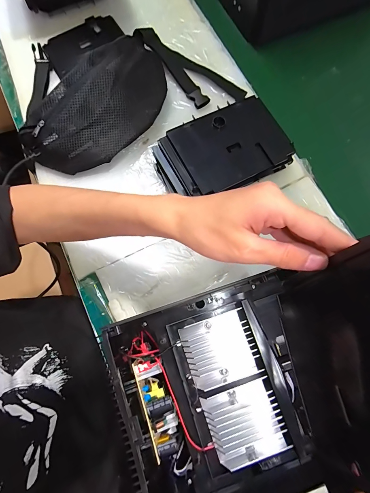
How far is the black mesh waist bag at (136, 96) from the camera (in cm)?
43.7
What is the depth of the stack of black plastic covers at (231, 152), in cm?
41.5
